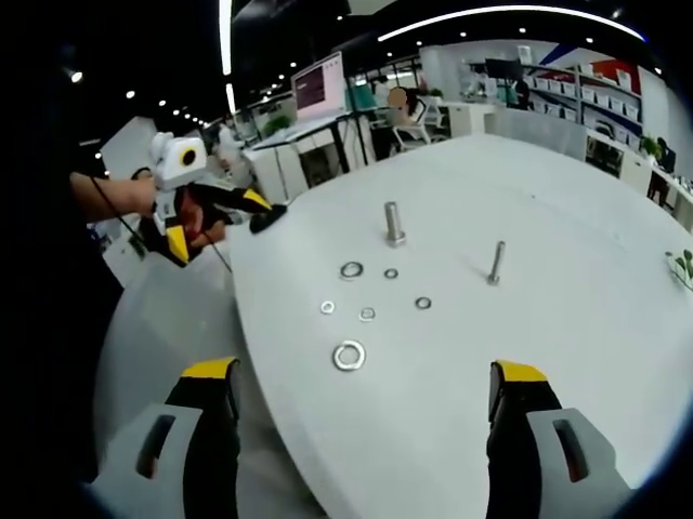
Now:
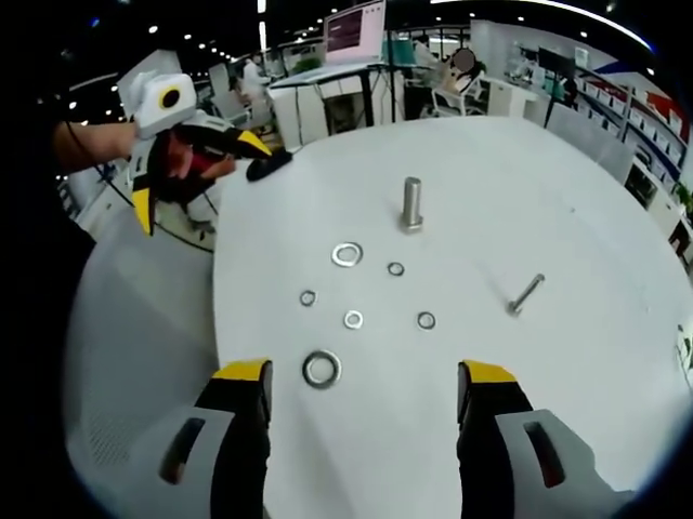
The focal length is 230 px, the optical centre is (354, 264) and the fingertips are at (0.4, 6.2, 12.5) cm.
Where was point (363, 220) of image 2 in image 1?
[356, 243]
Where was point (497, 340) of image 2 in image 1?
[484, 304]
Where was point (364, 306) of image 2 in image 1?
[373, 303]
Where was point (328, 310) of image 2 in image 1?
[345, 313]
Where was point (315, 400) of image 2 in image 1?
[348, 382]
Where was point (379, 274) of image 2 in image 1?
[379, 279]
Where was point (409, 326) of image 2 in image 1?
[411, 309]
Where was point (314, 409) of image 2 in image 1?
[348, 388]
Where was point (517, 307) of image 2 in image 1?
[494, 277]
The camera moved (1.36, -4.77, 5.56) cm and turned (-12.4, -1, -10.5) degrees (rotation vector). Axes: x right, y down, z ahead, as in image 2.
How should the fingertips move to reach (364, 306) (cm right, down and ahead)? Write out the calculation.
Match in image 1: (373, 303)
Lens distortion: small
With the camera's turn undone = (373, 303) rotated by (12.4, 1, 10.5) degrees = (374, 256)
Shift in y = 256 − 306 = -50 px
Pixels from centre = 256 − 264 = -8 px
Depth = (focal length × move down − pixels from centre × move ahead) ÷ shift = (230 × (-4.77) − (-8) × 5.56) ÷ (-50) = (-1097.1 − (-44.48)) ÷ (-50) = -1052.62 ÷ (-50) = 21.1 cm
Right of the camera = (x − centre x) × depth ÷ focal length = (364 − 354) × 21.1 ÷ 230 = 0.9 cm
Down from the camera = (y − centre y) × depth ÷ focal length = (306 − 264) × 21.1 ÷ 230 = 3.9 cm
From the fingertips = (right, down, depth) − fingertips = (0.9, 3.9, 21.1) − (0.4, 6.2, 12.5) = (0.5, -2.3, 8.6) cm
If I closed now, would that point be between the fingertips? no
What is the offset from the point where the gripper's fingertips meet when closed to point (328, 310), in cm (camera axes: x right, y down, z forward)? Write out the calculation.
Match in image 1: (345, 313)
Lens distortion: small
With the camera's turn undone = (345, 313) rotated by (12.4, 1, 10.5) degrees = (345, 261)
Shift in y = 261 − 310 = -49 px
Pixels from centre = 261 − 264 = -3 px
Depth = (focal length × move down − pixels from centre × move ahead) ÷ shift = (230 × (-4.77) − (-3) × 5.56) ÷ (-49) = (-1097.1 − (-16.68)) ÷ (-49) = -1080.42 ÷ (-49) = 22.0 cm
Right of the camera = (x − centre x) × depth ÷ focal length = (328 − 354) × 22.0 ÷ 230 = -2.5 cm
Down from the camera = (y − centre y) × depth ÷ focal length = (310 − 264) × 22.0 ÷ 230 = 4.4 cm
From the fingertips = (right, down, depth) − fingertips = (-2.5, 4.4, 22.0) − (0.4, 6.2, 12.5) = (-2.9, -1.8, 9.5) cm
If I closed now, would that point be between the fingertips? no
